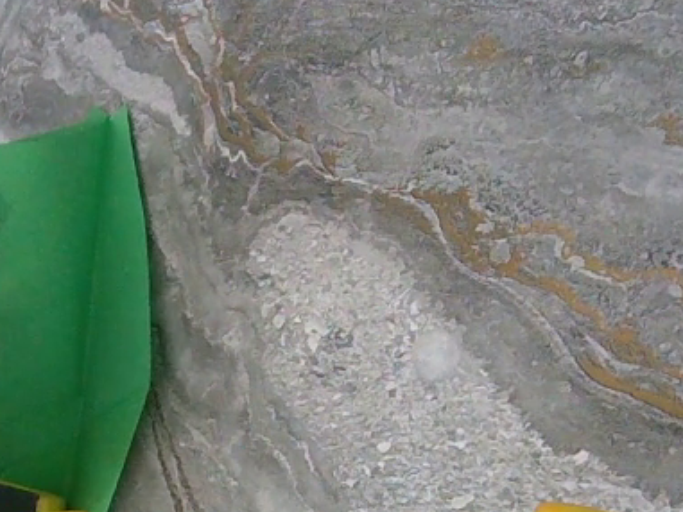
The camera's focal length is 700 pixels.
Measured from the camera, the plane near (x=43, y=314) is 22 cm away.
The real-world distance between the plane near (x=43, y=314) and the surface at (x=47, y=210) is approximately 3 cm.
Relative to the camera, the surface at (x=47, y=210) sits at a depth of 23 cm.
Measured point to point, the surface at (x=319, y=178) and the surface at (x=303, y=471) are 8 cm apart.
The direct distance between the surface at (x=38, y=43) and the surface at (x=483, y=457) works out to 23 cm.
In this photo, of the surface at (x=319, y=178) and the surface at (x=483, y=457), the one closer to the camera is the surface at (x=483, y=457).
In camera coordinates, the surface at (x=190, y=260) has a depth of 22 cm.
